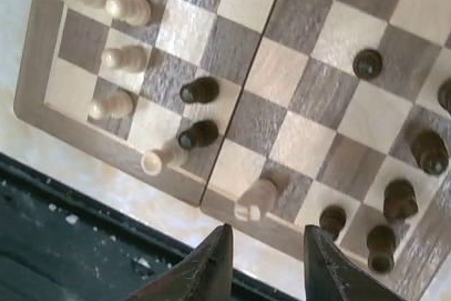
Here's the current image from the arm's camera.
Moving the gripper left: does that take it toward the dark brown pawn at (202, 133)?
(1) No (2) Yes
(2)
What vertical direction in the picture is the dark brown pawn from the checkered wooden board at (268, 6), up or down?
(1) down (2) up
(1)
